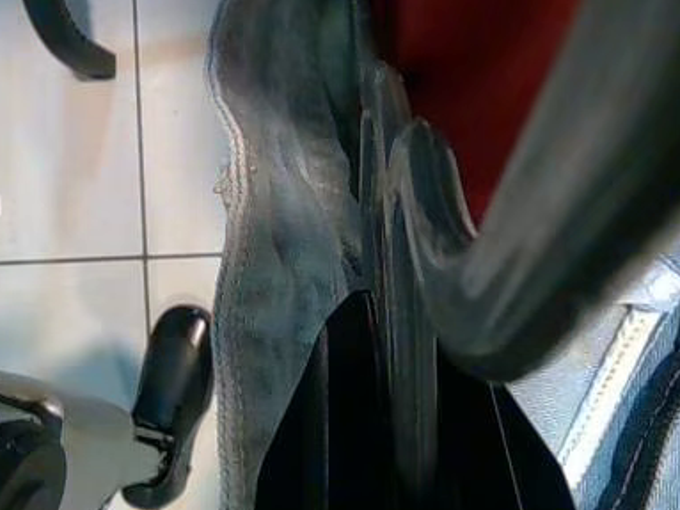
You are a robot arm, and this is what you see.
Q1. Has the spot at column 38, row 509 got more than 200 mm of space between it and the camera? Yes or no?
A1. Yes

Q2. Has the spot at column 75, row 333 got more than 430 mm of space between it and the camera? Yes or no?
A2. Yes

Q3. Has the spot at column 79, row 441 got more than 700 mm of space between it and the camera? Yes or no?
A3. No

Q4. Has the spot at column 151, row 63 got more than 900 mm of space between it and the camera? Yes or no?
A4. No

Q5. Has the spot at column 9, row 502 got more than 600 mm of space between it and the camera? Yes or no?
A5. No

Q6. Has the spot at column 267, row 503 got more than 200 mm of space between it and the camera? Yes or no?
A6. No

